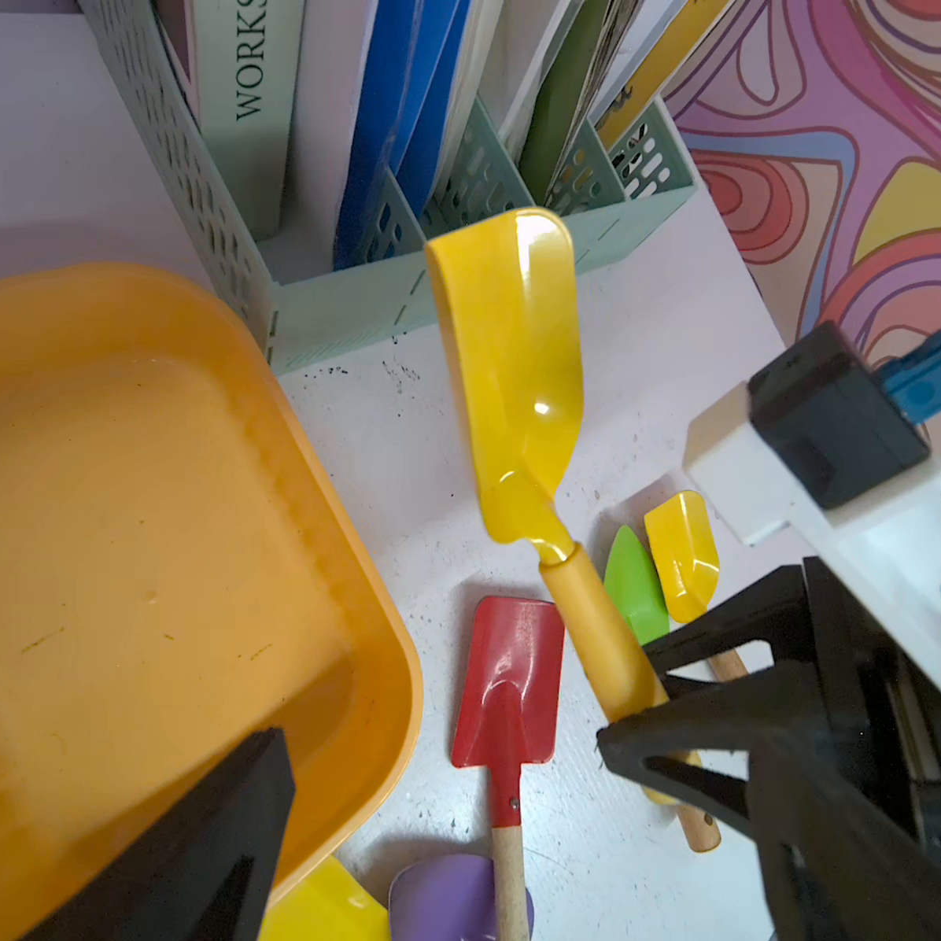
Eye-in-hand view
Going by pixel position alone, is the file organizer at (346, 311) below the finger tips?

no

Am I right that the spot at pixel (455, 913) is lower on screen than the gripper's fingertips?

yes

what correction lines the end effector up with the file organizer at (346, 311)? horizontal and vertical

8.7 centimetres left, 3.0 centimetres up

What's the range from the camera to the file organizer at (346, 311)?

27.5 centimetres

